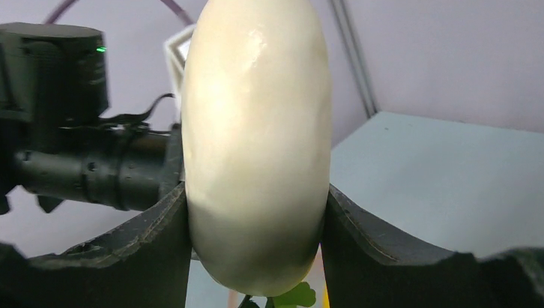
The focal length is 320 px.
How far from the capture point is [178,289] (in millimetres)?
106

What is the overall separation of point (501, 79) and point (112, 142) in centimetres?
66.4

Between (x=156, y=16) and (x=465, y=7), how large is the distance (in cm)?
55.4

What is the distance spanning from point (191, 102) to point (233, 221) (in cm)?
4.3

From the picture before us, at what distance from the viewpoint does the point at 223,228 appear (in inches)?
4.40

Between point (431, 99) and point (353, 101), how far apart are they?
20.8 cm

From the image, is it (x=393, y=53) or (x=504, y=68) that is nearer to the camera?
(x=504, y=68)

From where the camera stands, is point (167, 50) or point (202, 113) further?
point (167, 50)

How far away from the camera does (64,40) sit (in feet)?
0.584

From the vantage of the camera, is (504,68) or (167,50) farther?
(504,68)

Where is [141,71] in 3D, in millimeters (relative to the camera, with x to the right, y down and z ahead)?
(-247, -155, 595)

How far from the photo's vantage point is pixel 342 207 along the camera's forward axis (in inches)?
4.34

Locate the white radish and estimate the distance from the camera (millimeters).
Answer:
[256, 129], 100 millimeters

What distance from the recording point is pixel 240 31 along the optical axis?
0.316 feet

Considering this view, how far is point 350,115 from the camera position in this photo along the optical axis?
90.4 cm

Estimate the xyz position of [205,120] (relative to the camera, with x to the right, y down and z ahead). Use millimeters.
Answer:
(-21, -11, 103)

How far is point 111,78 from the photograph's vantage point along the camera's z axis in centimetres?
57.1

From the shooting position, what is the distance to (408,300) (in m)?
0.059
